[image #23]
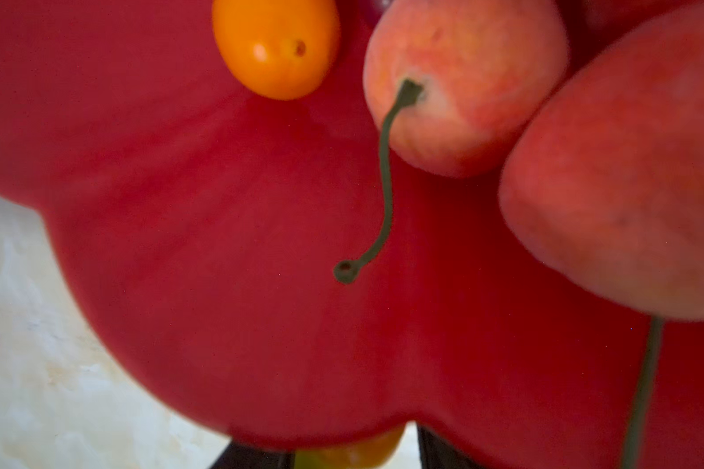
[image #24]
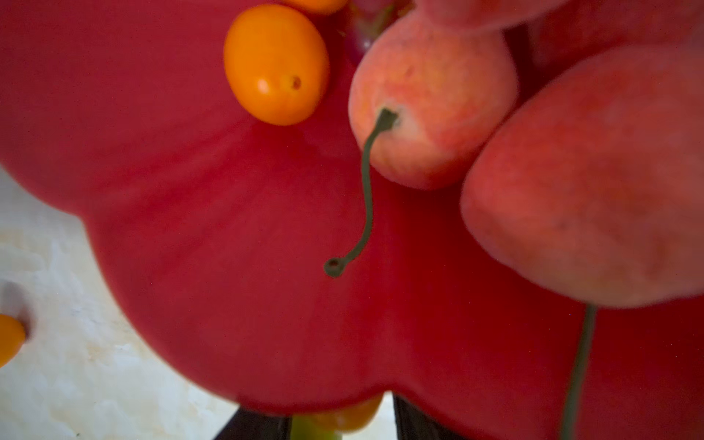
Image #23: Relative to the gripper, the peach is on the right.
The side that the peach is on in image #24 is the right.
